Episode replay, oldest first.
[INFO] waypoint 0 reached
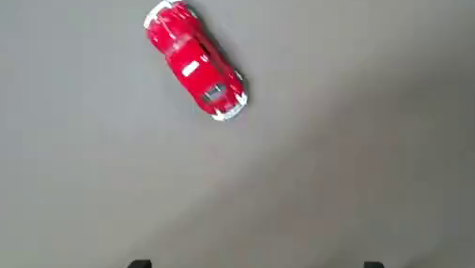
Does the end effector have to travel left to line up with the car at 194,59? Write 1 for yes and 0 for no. 1
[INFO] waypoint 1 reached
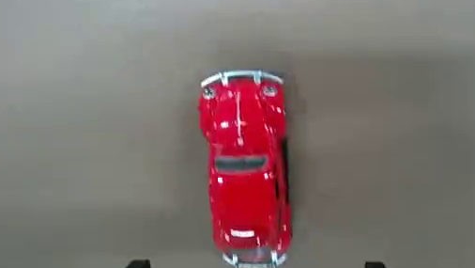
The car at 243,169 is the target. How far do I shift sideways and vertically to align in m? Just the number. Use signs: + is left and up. (0.010, 0.037)
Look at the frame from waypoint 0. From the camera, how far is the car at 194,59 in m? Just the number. 0.311
